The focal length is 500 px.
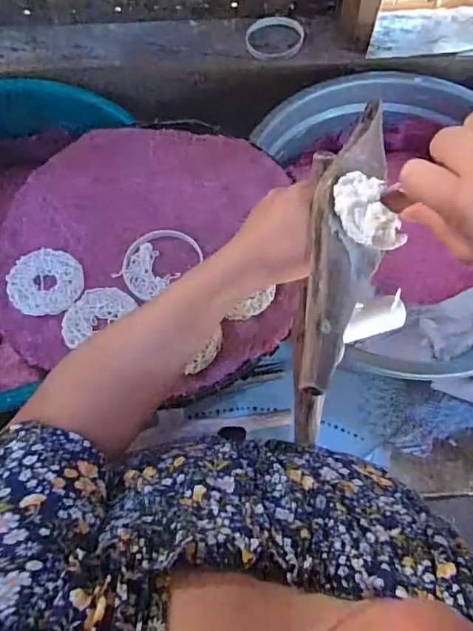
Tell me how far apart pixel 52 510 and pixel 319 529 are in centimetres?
15.5

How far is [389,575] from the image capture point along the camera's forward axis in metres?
0.259

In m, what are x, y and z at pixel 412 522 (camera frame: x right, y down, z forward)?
(0.112, 0.132, 0.320)

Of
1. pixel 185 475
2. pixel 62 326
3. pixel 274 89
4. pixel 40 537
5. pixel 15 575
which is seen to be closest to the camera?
pixel 15 575

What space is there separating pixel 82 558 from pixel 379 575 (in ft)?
0.496

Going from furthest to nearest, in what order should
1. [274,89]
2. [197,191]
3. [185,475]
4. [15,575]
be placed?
[274,89], [197,191], [185,475], [15,575]

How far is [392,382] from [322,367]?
45.4 centimetres

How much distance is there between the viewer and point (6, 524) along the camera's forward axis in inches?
10.41

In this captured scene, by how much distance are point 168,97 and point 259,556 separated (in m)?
0.684

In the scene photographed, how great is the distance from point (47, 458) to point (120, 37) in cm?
72.9

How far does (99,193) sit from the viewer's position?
0.599m

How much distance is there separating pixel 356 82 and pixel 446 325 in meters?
0.343

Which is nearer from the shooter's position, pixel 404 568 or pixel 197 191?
pixel 404 568

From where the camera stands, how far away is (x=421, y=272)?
0.681 metres

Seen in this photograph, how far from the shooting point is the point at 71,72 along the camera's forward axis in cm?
77.2

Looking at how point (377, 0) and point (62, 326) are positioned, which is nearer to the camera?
point (62, 326)

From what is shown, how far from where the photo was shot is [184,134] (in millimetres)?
614

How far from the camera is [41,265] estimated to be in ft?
1.845

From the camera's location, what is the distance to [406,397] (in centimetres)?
69.0

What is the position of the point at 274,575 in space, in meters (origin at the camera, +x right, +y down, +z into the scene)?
(0.020, 0.139, 0.268)

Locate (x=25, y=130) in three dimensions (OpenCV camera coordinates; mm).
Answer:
(-296, -259, 702)

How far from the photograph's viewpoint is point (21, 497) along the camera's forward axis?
11.08 inches

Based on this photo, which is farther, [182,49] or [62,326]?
[182,49]
